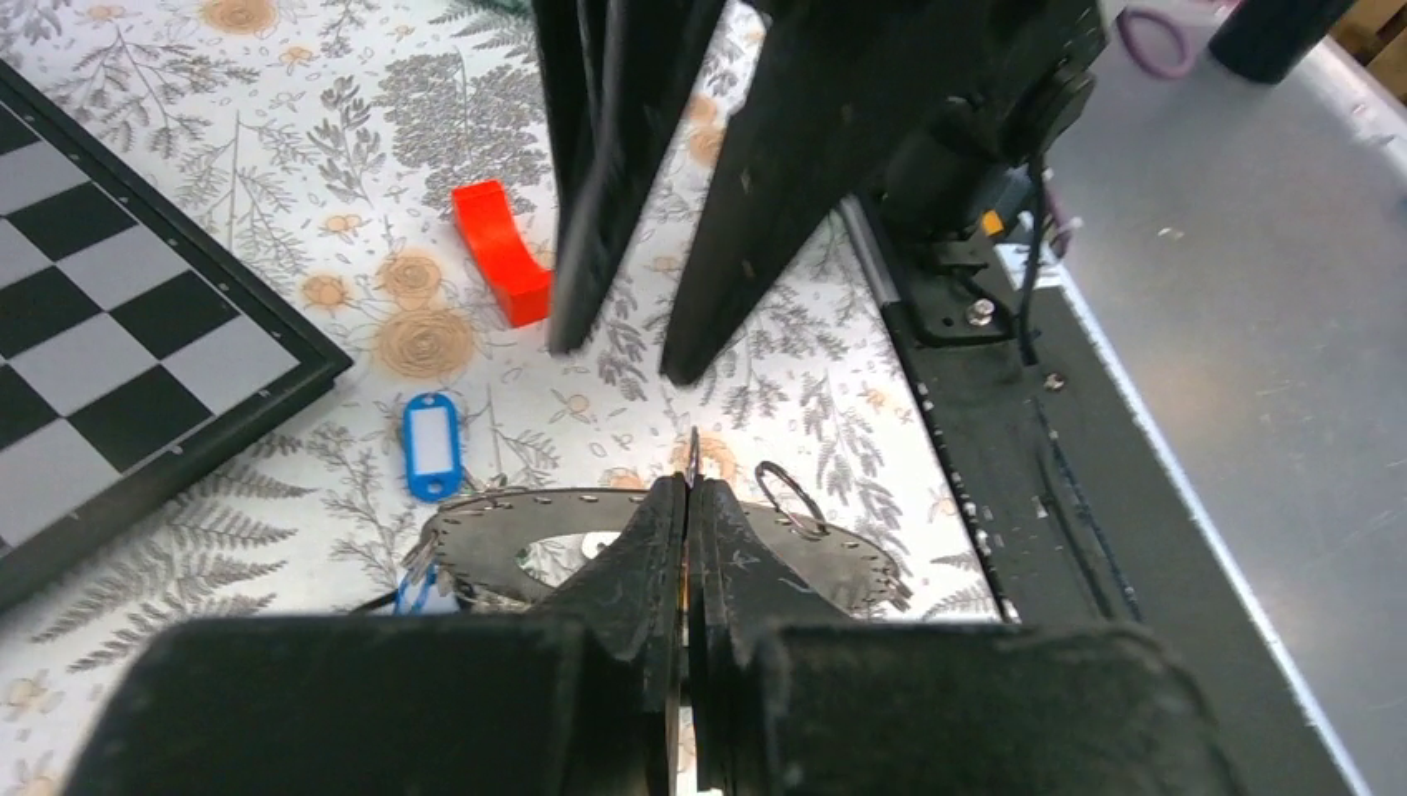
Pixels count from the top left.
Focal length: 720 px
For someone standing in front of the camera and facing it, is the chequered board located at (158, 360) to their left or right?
right
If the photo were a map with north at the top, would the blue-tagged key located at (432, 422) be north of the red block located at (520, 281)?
no
